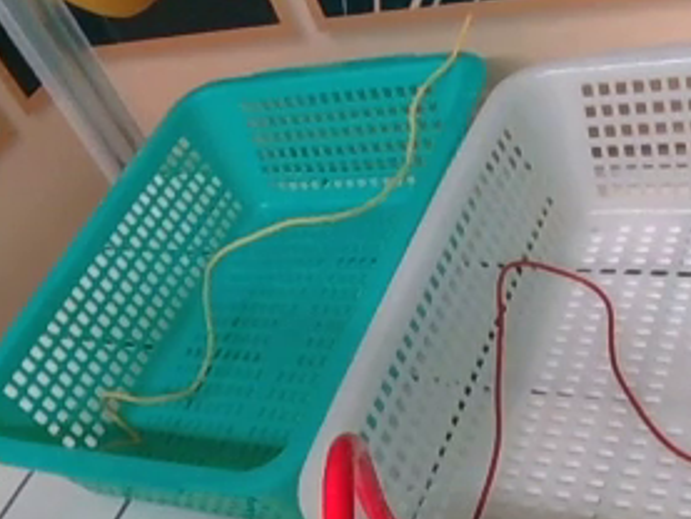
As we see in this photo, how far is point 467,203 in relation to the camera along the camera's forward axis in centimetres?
57.3

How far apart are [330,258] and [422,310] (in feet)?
0.683

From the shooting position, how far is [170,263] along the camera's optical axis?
74.0cm

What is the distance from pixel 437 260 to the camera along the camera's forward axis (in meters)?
0.544

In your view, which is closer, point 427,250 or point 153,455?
point 427,250

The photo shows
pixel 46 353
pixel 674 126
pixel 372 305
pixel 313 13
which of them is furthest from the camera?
pixel 313 13

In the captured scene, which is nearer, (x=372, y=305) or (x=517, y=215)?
(x=372, y=305)

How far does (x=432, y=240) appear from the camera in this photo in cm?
54.6

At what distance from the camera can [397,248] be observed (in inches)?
21.53

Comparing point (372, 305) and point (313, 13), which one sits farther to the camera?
point (313, 13)

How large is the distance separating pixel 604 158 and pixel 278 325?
0.248 metres

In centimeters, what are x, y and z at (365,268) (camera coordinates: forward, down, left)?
(70.4, 0.7, -1.4)

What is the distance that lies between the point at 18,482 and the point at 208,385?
0.154 meters

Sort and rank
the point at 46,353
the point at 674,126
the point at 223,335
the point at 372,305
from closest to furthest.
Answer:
1. the point at 372,305
2. the point at 674,126
3. the point at 46,353
4. the point at 223,335

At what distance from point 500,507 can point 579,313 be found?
0.139 m

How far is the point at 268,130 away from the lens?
77.3cm

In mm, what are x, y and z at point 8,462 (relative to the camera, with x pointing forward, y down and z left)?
(548, 115, 191)

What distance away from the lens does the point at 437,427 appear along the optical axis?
52.5 centimetres

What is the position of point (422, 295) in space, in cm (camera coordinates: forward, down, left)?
(53.0, 2.0, -4.1)

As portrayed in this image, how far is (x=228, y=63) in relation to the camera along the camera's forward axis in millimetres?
848

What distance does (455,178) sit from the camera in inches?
22.59

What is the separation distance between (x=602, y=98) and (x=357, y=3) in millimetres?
219

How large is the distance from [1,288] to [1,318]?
0.027 metres
